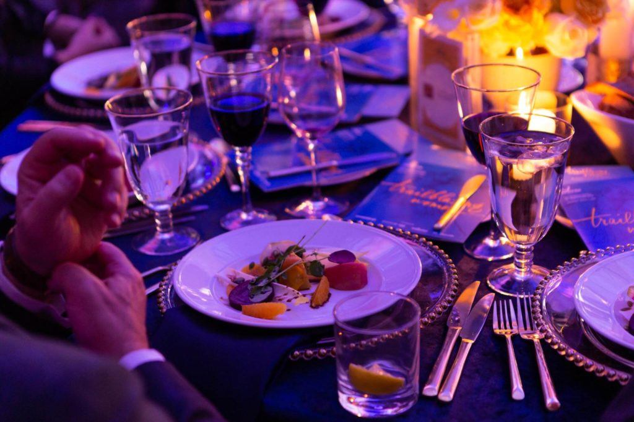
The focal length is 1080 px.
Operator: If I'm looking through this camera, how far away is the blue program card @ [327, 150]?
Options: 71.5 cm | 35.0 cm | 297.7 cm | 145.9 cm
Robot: 145.9 cm
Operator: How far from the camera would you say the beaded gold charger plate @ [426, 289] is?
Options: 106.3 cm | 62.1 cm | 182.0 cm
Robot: 106.3 cm
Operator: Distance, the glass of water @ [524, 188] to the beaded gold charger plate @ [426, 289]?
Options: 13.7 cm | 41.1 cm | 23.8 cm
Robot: 13.7 cm
